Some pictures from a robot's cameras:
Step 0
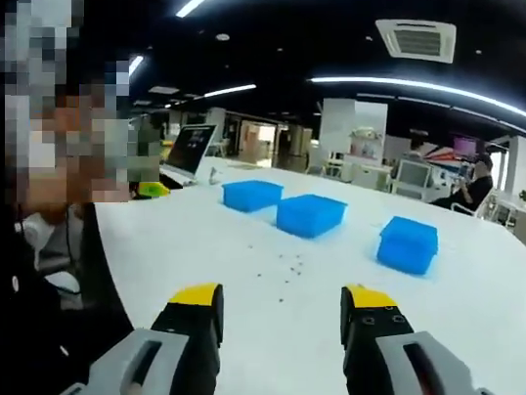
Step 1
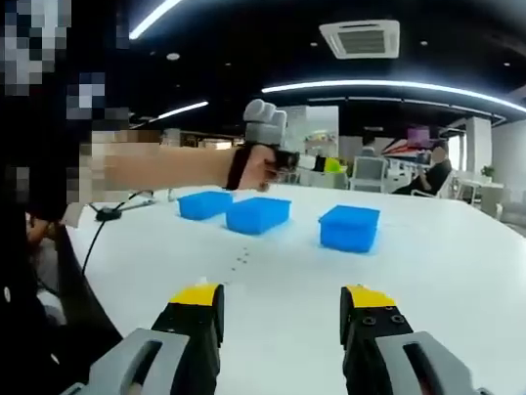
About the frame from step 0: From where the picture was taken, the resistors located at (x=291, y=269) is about 314 millimeters away.
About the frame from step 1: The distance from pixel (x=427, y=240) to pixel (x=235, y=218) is 483 millimeters.
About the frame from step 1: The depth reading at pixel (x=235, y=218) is 508 millimeters.
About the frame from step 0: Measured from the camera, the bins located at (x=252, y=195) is 553 millimeters away.
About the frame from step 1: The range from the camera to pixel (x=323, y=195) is 974 millimeters.
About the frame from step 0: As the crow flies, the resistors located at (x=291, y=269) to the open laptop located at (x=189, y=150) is 741 millimeters.
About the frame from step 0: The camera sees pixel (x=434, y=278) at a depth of 258 millimeters.
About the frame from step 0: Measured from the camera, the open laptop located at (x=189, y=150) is 863 millimeters away.
